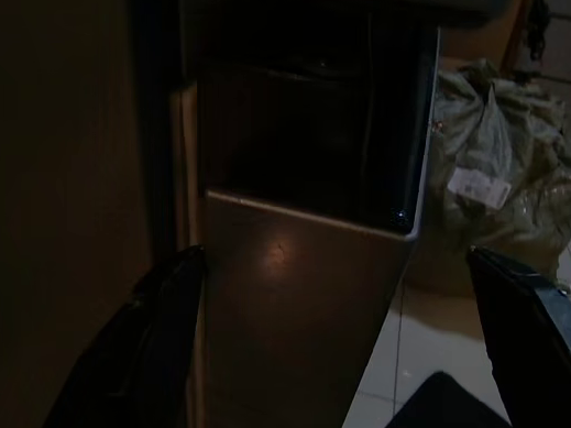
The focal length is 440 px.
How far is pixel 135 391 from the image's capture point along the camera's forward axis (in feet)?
0.231

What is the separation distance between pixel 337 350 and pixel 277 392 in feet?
0.108

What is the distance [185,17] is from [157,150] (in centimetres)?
2.9

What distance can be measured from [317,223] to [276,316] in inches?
1.37

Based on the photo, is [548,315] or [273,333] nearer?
[548,315]

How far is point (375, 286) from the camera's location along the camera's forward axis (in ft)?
0.343

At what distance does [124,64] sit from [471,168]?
3.419ft

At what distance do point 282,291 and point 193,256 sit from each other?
0.078 feet

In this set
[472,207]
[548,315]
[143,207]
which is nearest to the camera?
[548,315]

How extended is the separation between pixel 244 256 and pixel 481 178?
1.015 metres

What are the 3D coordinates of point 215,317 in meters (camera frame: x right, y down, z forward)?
(-0.020, 0.029, 0.127)

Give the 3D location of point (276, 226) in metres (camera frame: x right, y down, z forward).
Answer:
(-0.002, 0.003, 0.101)

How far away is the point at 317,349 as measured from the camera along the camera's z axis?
0.409 feet

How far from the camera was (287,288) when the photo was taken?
113 millimetres

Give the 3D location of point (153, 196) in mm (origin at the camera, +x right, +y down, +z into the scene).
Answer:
(-32, -4, 110)

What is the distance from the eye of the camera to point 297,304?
11.5cm

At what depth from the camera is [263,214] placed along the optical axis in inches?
3.93

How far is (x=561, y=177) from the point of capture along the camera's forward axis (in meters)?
0.988

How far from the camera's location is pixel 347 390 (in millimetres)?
133

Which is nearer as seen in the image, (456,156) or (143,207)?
(143,207)

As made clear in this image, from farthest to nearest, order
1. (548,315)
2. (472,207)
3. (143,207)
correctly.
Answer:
(472,207) > (143,207) > (548,315)

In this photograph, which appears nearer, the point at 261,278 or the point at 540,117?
the point at 261,278

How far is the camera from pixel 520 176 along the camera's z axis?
1004 millimetres
